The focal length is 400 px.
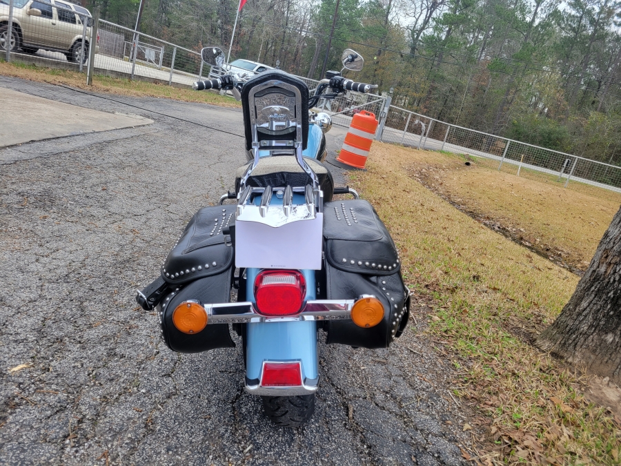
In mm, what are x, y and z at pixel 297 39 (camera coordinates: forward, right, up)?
(43250, -1365, 20666)

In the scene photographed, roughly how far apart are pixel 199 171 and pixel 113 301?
344 cm

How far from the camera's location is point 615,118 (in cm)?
2783

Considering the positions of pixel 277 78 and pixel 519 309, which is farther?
pixel 519 309

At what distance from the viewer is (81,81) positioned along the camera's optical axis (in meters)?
10.7

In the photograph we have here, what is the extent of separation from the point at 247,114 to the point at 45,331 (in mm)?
1630

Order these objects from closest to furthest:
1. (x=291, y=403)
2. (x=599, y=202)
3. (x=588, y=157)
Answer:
(x=291, y=403) < (x=599, y=202) < (x=588, y=157)

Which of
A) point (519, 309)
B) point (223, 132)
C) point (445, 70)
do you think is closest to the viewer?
point (519, 309)

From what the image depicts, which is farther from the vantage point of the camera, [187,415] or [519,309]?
[519,309]

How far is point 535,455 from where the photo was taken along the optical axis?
1.90 m

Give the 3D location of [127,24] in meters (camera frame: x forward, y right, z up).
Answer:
(48.41, -21.85, 24.95)

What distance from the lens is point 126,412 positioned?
178 centimetres

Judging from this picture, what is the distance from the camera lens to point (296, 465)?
1673mm

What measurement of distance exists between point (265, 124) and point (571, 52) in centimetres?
4431

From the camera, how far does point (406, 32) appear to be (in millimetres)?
41875

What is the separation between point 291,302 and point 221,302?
0.95 ft

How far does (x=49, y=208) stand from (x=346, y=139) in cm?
617

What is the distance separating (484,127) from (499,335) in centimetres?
3994

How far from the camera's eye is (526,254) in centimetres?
543

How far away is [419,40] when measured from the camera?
135 ft

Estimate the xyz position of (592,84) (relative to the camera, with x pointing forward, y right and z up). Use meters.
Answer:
(34.66, 24.16, 12.72)

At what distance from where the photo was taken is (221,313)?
144 centimetres
